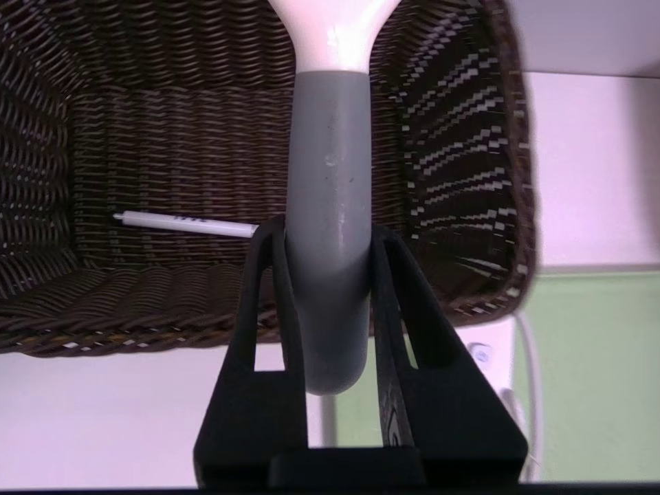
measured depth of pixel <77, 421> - 269 mm
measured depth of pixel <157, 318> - 199 mm
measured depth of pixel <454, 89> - 285 mm
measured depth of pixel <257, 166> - 311 mm
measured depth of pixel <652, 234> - 385 mm
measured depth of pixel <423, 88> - 310 mm
